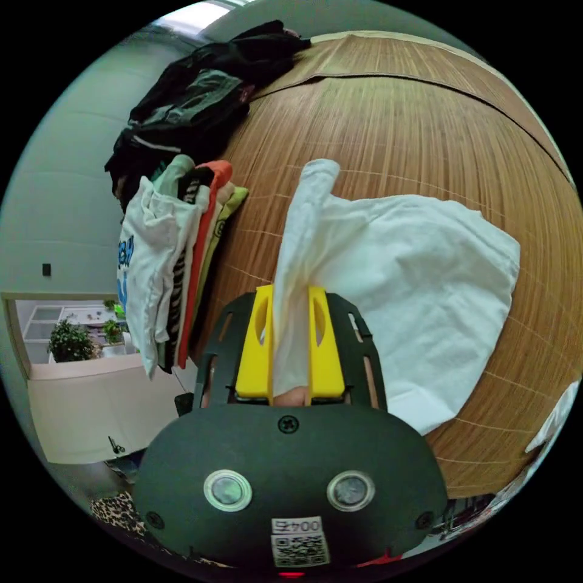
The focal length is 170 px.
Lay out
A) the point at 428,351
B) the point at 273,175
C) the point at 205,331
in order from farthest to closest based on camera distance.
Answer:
the point at 205,331
the point at 273,175
the point at 428,351

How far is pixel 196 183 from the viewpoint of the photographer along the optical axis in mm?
209

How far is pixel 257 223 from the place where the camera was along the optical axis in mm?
262

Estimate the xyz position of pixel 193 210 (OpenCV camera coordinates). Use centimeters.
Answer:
(-15.1, -12.9, 20.9)

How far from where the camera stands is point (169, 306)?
0.257 meters

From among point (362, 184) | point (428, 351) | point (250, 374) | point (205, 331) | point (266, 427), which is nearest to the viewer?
point (266, 427)

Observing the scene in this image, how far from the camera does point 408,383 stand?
139 mm

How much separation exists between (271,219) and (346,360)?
23.8 centimetres

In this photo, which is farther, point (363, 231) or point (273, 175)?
point (273, 175)

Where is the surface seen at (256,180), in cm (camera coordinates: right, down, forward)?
(-6.9, -21.4, 26.6)

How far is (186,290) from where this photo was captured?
0.274m

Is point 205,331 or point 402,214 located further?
point 205,331

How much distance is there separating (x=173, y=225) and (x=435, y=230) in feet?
1.058

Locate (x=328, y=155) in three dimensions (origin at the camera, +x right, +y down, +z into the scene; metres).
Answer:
(0.051, -0.208, 0.198)

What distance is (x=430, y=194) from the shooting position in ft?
0.451

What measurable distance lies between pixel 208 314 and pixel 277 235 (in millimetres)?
217

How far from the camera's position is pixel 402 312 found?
0.149 meters

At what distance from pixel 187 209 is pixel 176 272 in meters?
0.108

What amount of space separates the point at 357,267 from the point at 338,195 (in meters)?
0.105

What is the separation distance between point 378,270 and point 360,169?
142 millimetres

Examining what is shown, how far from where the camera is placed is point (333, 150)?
193 mm

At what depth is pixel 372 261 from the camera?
163 millimetres

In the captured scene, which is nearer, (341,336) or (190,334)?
(341,336)
